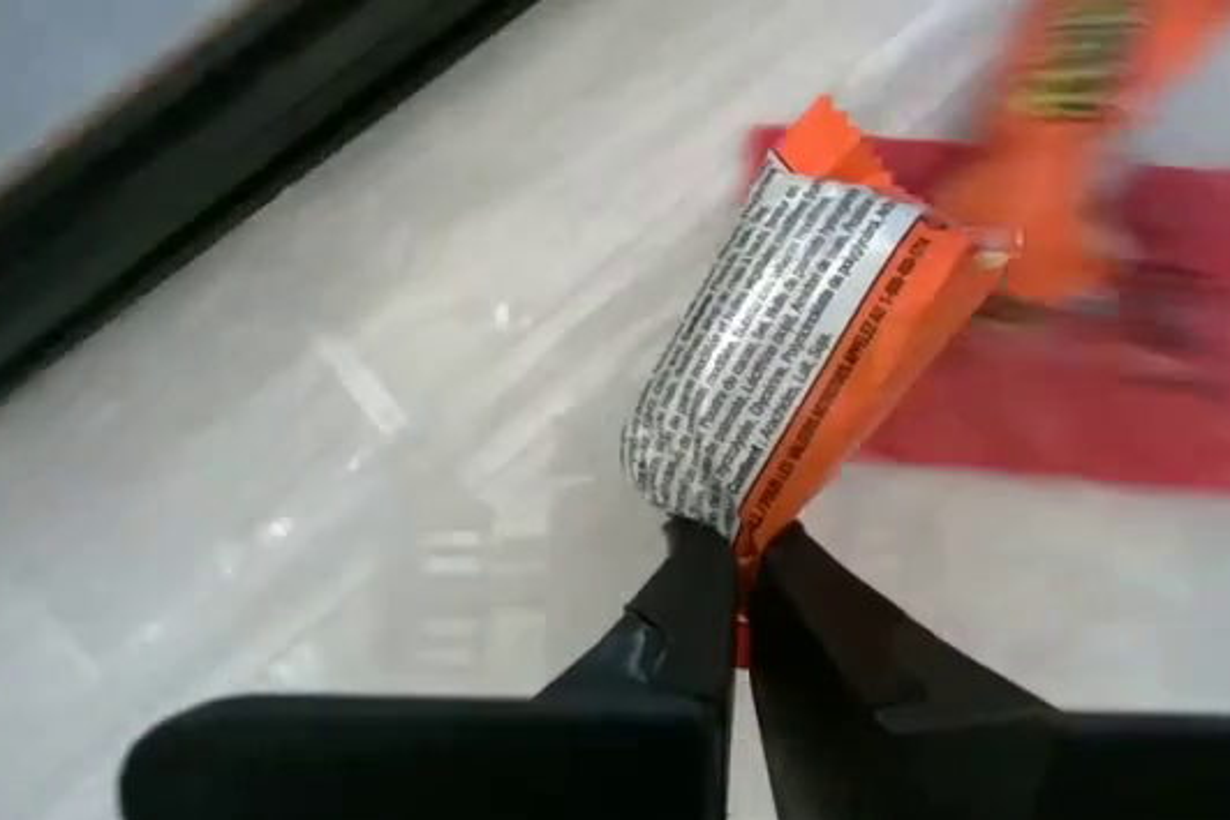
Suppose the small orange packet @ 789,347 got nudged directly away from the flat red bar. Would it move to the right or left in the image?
left
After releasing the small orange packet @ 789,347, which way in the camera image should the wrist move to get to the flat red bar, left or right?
right
